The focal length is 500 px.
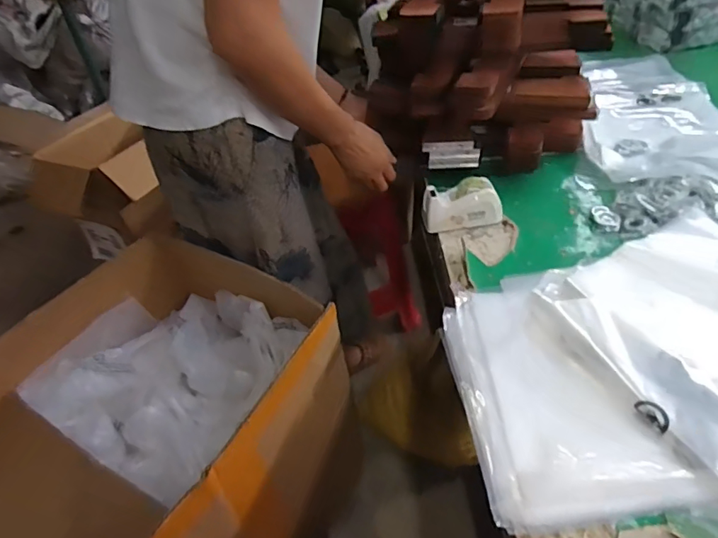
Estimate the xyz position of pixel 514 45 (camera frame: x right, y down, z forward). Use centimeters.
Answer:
(20.9, -30.1, 67.1)

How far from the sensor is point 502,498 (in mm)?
456

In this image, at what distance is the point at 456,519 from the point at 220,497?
2.254 feet

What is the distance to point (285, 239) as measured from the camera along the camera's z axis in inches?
31.03

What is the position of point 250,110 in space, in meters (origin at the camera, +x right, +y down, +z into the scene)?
(-0.143, -0.209, 0.657)

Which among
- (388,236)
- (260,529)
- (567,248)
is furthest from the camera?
(388,236)

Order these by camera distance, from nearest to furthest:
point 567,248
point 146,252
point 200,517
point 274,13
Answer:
point 200,517, point 274,13, point 567,248, point 146,252

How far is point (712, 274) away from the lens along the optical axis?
59.1 centimetres

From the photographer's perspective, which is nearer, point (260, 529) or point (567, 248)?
point (260, 529)

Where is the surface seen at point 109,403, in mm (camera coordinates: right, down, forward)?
(-347, 187, 693)

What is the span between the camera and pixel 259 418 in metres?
0.555

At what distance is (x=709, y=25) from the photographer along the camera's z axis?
1.146 metres

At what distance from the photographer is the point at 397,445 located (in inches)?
45.18

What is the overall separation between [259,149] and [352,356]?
31.31 inches

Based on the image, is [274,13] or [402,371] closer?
[274,13]

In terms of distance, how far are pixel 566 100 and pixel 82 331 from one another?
83.5 centimetres

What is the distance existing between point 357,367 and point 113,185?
82.7 cm

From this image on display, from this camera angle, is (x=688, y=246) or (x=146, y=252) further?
(x=146, y=252)

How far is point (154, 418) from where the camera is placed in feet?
2.204

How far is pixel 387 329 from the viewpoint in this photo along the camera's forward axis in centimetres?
148.8

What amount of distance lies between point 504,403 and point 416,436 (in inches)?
25.38

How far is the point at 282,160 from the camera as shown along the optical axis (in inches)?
28.81

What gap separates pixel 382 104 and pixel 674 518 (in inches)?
28.12
